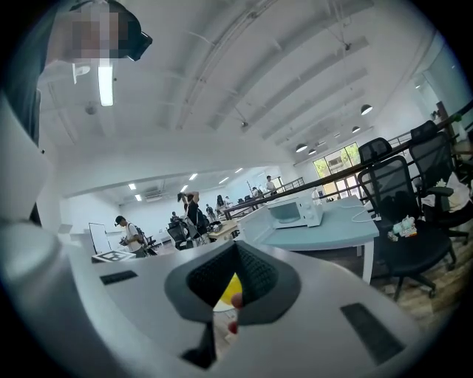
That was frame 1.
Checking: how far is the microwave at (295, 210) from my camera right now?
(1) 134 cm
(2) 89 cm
(2)
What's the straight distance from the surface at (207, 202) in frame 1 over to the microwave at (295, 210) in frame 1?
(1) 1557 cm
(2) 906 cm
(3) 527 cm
(3)
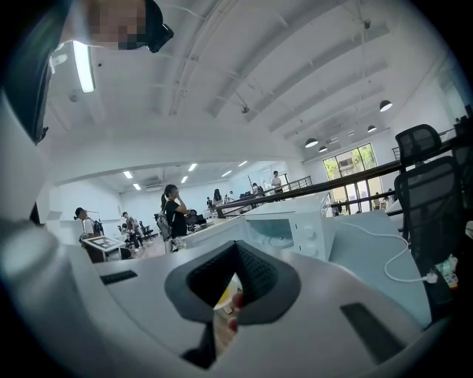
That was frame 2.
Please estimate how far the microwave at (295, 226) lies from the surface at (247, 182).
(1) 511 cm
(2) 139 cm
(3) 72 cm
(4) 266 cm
(1)
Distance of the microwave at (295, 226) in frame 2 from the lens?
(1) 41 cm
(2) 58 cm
(1)
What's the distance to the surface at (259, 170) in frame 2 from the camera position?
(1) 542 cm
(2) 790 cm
(1)
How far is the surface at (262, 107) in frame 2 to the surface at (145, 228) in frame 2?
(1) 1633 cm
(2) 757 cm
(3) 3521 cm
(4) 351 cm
(2)
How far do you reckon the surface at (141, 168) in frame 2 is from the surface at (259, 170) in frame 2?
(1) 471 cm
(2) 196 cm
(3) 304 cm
(1)
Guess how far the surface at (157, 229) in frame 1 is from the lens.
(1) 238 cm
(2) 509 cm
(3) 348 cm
(2)
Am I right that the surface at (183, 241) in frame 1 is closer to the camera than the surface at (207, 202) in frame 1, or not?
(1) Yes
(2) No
(1)
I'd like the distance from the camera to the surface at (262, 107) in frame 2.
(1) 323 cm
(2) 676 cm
(1)
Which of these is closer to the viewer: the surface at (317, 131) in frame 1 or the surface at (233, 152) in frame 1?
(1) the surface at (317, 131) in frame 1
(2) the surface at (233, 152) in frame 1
(2)
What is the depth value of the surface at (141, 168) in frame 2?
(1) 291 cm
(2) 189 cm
(2)
